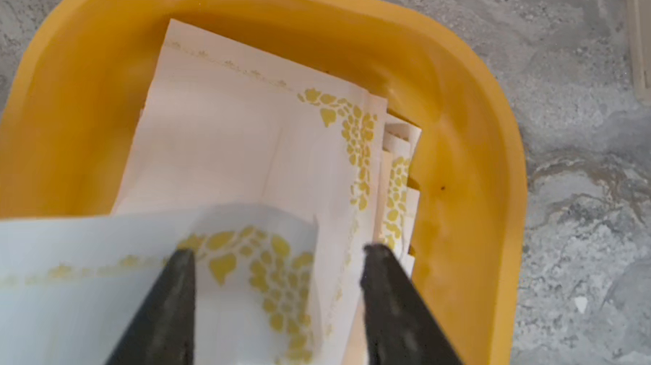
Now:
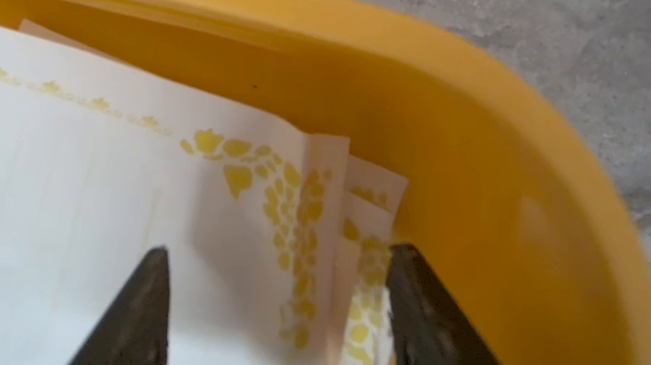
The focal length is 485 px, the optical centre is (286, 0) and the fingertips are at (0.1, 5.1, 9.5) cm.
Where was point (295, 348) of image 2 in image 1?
[358, 209]
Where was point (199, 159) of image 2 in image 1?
[307, 104]
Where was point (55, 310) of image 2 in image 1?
[227, 188]
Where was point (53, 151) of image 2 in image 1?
[227, 99]
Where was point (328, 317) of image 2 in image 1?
[376, 195]
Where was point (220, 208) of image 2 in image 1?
[317, 130]
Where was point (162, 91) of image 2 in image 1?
[288, 67]
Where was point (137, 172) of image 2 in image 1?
[273, 109]
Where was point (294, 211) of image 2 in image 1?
[358, 132]
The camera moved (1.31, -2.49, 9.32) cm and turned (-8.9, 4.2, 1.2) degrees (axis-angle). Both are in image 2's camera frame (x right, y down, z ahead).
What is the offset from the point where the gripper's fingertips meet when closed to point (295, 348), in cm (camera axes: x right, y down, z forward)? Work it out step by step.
Match in image 1: (358, 209)
Lens distortion: small
Without the rotation = (358, 209) rotated by (8.9, -4.2, -1.2) degrees = (323, 122)
Parallax in y = 122 − 348 = -226 px
Pixels from centre = 122 − 0 = 122 px
Depth = (focal length × move down − pixels from centre × move ahead) ÷ parallax = (485 × (-2.49) − 122 × 9.32) ÷ (-226) = (-1207.65 − 1137.04) ÷ (-226) = -2344.69 ÷ (-226) = 10.4 cm
Right of the camera ≈ 0.2 cm
Down from the camera ≈ 7.0 cm
Offset = (right, down, depth) − fingertips = (0.2, 7.0, 10.4) − (0.1, 5.1, 9.5) = (0.1, 1.9, 0.9) cm
Is that point where the fingertips would close? no
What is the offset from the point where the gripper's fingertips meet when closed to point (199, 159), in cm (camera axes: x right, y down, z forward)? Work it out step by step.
Match in image 1: (307, 104)
Lens distortion: small
Without the rotation = (307, 104) rotated by (8.9, -4.2, -1.2) degrees = (273, 27)
Parallax in y = 27 − 159 = -132 px
Pixels from centre = 27 − 0 = 27 px
Depth = (focal length × move down − pixels from centre × move ahead) ÷ parallax = (485 × (-2.49) − 27 × 9.32) ÷ (-132) = (-1207.65 − 251.64) ÷ (-132) = -1459.29 ÷ (-132) = 11.1 cm
Right of the camera ≈ -2.0 cm
Down from the camera ≈ 3.4 cm
Offset = (right, down, depth) − fingertips = (-2.0, 3.4, 11.1) − (0.1, 5.1, 9.5) = (-2.1, -1.7, 1.6) cm
Is that point where the fingertips would close? no
